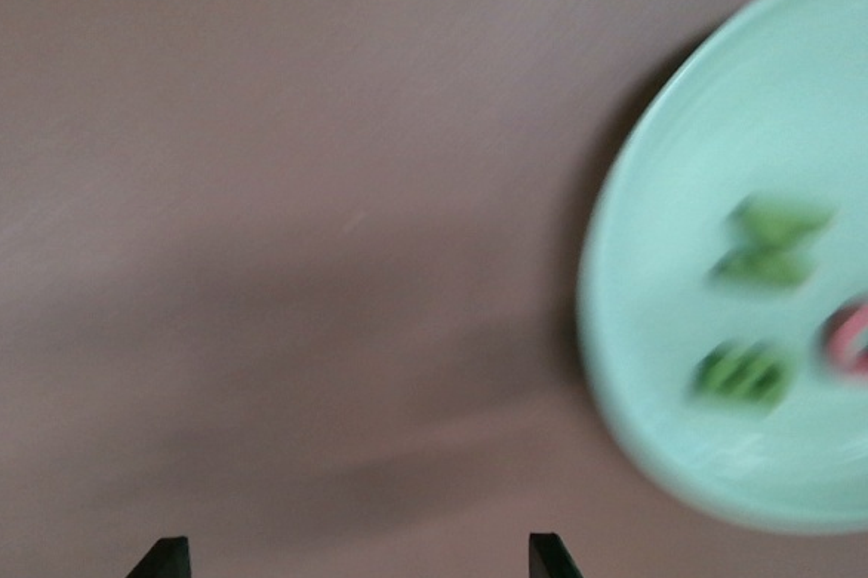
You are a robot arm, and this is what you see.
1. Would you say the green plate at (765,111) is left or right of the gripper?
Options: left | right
right
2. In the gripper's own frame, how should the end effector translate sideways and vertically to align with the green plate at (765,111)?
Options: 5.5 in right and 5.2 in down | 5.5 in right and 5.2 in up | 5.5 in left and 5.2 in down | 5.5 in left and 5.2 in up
5.5 in right and 5.2 in up
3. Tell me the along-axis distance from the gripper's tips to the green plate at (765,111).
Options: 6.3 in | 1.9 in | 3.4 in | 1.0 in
1.9 in
